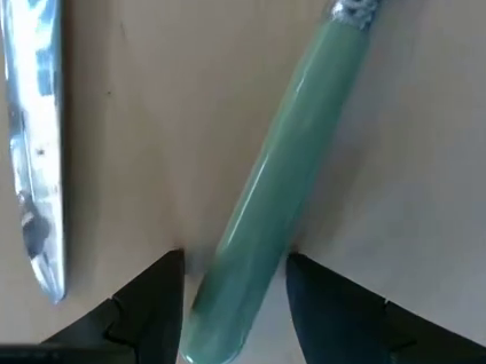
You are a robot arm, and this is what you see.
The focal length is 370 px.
**If a line-scan sensor read this frame column by column starting from the right edge, which would it capture first, the green handle at (x=260, y=242) or the shiny metal knife blade at (x=38, y=161)?**
the green handle

**If crop_x is updated from the shiny metal knife blade at (x=38, y=161)'s center x to the green handle at (x=260, y=242)'s center x, does the crop move toward the left or right?**
right

